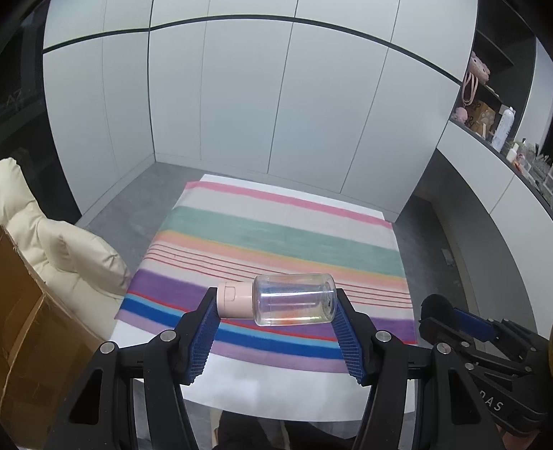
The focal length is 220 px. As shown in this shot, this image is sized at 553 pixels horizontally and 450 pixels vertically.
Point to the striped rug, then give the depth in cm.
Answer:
(282, 245), 46.4 cm

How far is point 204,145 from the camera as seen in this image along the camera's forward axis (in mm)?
1318

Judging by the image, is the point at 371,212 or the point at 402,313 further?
the point at 371,212

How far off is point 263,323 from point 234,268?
1.012ft

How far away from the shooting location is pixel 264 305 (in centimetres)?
10.2

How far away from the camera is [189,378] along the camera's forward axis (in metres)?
0.059

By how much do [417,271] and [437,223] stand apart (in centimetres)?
72.2

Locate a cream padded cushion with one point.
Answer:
(60, 252)

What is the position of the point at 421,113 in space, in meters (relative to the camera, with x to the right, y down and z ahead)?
(0.757, -0.592, 0.860)

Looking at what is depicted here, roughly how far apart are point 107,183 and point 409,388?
1.600 m

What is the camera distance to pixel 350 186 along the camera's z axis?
1.278 metres

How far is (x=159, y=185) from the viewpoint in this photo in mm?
1279

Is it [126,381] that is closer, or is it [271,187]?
[126,381]

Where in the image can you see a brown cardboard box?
(21, 318)

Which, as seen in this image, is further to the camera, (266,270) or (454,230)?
(454,230)

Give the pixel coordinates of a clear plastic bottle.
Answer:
(293,303)

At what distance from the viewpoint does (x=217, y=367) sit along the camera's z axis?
0.883 feet

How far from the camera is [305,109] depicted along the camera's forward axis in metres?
1.039

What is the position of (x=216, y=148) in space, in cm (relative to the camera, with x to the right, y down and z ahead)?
(-38.0, -49.3, 131.5)

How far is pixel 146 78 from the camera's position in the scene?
1.009 meters

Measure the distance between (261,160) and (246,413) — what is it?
4.181 feet
